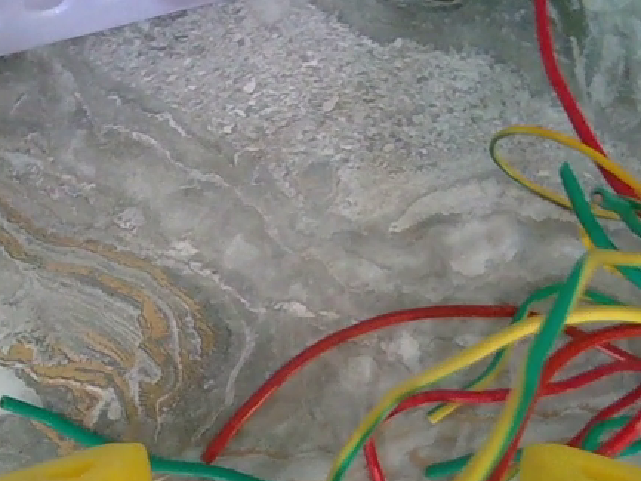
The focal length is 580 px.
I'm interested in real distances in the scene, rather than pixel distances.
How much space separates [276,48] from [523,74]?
7.6 centimetres

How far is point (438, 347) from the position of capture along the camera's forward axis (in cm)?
15.7

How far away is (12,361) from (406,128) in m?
0.119

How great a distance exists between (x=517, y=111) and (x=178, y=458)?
13.6 centimetres

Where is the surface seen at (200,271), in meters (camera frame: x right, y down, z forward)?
(-0.031, 0.008, 0.149)

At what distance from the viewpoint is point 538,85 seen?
17.9cm

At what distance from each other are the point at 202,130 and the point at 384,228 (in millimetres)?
56

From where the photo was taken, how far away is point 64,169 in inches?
5.81

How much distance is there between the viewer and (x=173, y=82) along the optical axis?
15.7 centimetres

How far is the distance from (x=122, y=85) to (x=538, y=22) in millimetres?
127

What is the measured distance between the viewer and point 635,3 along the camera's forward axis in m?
0.193

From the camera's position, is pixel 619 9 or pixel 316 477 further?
pixel 619 9

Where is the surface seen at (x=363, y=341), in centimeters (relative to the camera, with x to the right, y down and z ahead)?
(1.1, 2.7, 15.3)

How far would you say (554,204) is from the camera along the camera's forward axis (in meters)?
0.172

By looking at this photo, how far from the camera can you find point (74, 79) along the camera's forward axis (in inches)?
6.01

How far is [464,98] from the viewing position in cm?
17.3

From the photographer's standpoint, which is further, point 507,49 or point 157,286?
point 507,49

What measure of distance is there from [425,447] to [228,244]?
2.92 inches

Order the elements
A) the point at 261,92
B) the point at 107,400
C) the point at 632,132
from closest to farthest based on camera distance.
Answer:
1. the point at 107,400
2. the point at 261,92
3. the point at 632,132

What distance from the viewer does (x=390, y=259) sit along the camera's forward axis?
0.159 meters

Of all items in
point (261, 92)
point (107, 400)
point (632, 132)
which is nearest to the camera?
point (107, 400)

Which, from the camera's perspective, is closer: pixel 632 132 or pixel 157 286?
pixel 157 286

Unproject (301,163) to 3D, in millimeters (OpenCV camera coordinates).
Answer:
(-5, -21, 160)
